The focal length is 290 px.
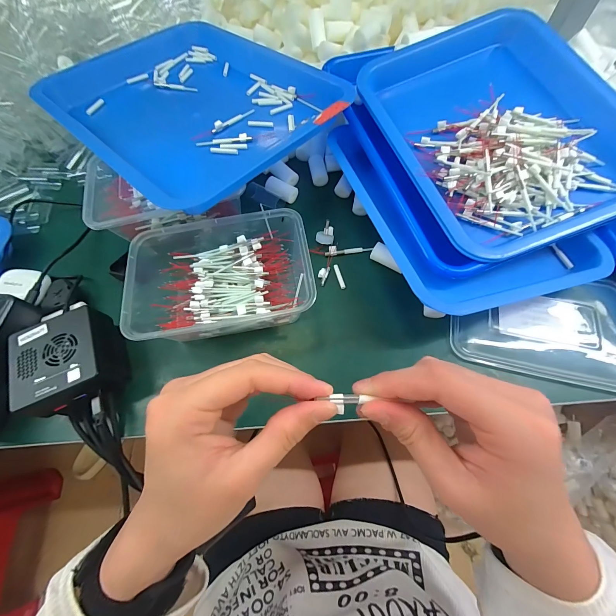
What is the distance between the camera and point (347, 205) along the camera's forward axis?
0.366 meters

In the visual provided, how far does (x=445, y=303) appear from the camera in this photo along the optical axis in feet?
0.808

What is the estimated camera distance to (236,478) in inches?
5.14

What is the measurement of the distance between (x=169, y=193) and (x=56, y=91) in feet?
0.867

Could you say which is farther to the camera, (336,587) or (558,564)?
(336,587)

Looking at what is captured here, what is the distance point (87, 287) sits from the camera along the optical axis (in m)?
0.338

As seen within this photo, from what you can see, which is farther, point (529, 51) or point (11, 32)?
point (11, 32)

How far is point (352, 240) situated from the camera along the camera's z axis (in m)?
0.342

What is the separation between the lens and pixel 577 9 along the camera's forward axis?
0.339 meters

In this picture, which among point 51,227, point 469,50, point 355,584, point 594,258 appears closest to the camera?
point 594,258

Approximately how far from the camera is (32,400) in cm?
23.7

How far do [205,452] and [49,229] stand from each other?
440 millimetres

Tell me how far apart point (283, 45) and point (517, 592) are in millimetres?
621

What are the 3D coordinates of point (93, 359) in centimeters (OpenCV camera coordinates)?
(-18.6, 4.5, 24.8)

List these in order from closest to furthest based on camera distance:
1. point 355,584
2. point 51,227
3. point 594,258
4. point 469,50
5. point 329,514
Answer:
point 594,258 → point 355,584 → point 469,50 → point 51,227 → point 329,514

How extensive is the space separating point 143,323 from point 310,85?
13.80 inches

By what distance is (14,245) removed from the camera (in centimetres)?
35.5

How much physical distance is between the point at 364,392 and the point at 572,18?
52.6 cm

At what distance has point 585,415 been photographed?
0.572 m

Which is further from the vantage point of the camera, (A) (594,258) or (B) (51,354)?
(A) (594,258)

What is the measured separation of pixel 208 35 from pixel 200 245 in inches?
13.51

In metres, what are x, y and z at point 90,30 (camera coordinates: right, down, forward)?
(-0.333, -0.423, 0.437)

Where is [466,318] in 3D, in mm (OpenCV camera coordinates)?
(161, 10, 290)
